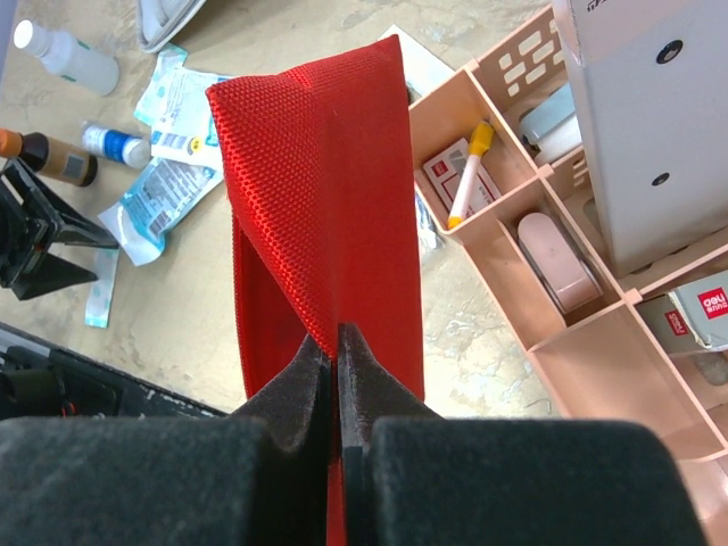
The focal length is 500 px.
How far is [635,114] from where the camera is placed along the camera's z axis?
0.582 feet

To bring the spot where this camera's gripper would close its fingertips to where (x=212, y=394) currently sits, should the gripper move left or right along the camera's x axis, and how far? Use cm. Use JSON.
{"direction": "left", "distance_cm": 13.6}

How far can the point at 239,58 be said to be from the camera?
48.6 centimetres

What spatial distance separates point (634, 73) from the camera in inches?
6.25

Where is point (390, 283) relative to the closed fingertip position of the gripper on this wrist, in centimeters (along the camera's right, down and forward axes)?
(1.8, -1.4, 1.6)

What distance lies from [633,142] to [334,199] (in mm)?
130

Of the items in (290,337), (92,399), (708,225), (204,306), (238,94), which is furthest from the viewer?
(92,399)

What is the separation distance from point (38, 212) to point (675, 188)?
0.48 meters

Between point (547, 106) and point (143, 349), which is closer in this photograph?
point (547, 106)

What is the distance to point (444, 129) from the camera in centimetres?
35.5

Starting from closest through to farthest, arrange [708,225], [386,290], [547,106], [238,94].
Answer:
[238,94]
[386,290]
[708,225]
[547,106]

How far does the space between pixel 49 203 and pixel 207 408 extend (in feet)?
0.80

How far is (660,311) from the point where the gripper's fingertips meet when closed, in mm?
197

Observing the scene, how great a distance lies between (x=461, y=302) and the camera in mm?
376

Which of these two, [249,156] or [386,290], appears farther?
[386,290]

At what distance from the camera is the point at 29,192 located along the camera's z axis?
0.44 meters

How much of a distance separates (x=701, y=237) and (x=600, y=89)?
0.659 feet

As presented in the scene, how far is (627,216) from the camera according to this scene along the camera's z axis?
250mm

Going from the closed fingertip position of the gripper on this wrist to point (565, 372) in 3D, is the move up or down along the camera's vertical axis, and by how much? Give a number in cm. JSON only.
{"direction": "down", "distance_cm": 4.5}

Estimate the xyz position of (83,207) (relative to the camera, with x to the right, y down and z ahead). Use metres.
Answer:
(-0.328, -0.076, 0.560)

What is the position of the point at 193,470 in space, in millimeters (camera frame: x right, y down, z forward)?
(-11, 13, 32)

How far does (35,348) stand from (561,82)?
2.018 ft

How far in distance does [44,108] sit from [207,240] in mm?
335

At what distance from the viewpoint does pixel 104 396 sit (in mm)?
507

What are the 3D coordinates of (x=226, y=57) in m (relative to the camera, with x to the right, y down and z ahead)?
(-0.139, -0.217, 0.492)

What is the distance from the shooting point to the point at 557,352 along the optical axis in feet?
1.04

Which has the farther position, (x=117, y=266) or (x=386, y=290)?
(x=117, y=266)
